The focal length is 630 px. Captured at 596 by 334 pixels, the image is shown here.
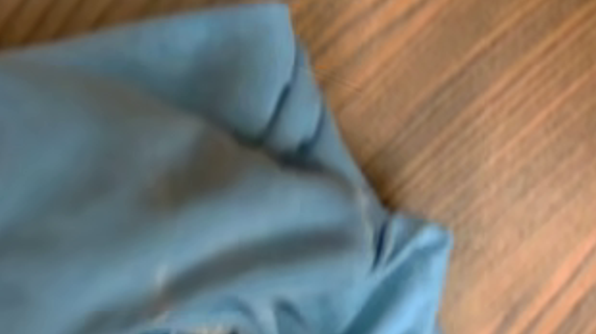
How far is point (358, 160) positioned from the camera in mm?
230

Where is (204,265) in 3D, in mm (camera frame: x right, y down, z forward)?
(-26, 28, 178)

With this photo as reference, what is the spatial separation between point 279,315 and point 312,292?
1.3 cm

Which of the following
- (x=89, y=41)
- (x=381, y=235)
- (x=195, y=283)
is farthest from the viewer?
(x=381, y=235)

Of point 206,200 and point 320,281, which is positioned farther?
point 320,281

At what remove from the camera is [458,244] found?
0.242 metres

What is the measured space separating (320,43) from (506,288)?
12.6cm

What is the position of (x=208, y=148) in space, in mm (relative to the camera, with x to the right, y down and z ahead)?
(-25, -5, 182)

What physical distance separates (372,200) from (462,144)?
0.135 feet

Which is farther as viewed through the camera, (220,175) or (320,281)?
(320,281)

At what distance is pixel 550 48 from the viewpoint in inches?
8.77

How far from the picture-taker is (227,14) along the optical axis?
195 millimetres

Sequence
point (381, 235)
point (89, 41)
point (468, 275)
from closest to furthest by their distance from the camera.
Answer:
point (89, 41), point (381, 235), point (468, 275)

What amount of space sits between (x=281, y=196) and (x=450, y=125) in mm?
76

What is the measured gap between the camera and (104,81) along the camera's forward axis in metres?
0.178

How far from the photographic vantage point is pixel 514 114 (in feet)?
0.751

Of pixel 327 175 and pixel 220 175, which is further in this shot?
pixel 327 175

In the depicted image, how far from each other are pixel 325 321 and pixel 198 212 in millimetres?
74

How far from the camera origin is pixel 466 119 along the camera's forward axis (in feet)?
0.749

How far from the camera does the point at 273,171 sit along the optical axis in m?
0.193

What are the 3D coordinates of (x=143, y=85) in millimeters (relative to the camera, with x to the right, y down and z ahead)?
(-47, -25, 199)

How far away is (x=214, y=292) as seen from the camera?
0.181 metres

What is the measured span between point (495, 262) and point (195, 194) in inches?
5.20
